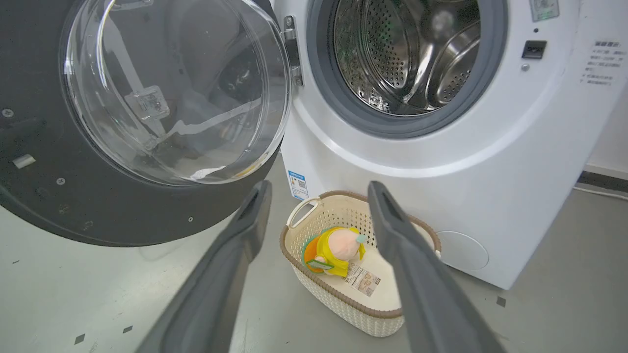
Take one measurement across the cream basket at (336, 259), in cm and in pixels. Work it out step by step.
Physical size: about 30.4 cm
Edges: (313, 198), (364, 332)
Size in pixels = sqrt((364 - 313)^2 + (332 - 198)^2) = 143 px
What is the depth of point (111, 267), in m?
0.72
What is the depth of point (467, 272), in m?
0.53
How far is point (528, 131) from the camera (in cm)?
32.3
